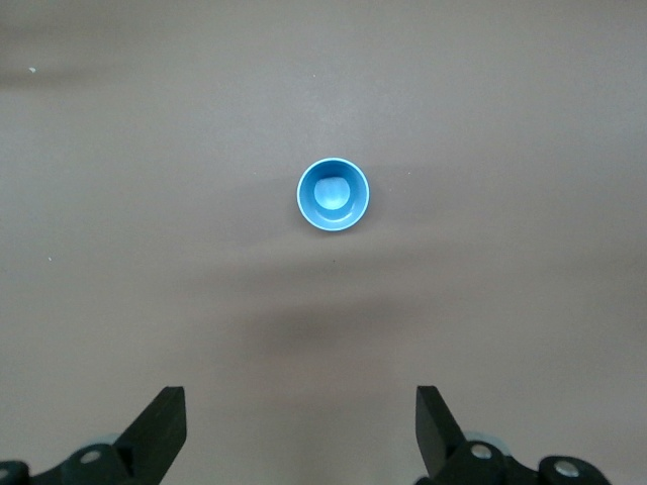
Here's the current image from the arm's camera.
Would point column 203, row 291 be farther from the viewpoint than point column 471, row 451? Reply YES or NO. YES
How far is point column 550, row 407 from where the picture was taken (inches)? 22.6
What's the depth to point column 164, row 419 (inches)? 5.2
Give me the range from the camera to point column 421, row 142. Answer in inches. 20.1
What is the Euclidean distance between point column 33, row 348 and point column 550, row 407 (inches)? 29.9
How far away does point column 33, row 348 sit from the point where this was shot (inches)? 22.0
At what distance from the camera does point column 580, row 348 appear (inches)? 22.1
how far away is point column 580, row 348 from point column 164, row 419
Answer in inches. 23.9
